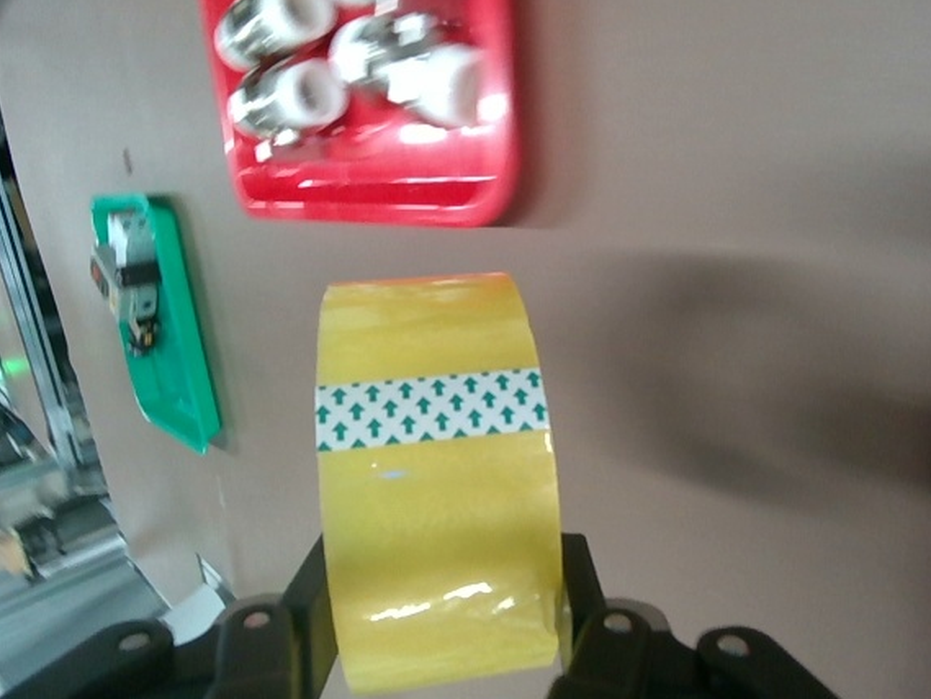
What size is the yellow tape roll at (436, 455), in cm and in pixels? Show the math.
Physical size ≈ 8.8 cm
Edges: (424, 281), (452, 679)
Size in the image = √((452 − 424)² + (679 − 281)²) = 399 px
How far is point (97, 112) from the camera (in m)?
0.848
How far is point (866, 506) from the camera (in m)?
0.272
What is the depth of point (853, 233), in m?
0.248
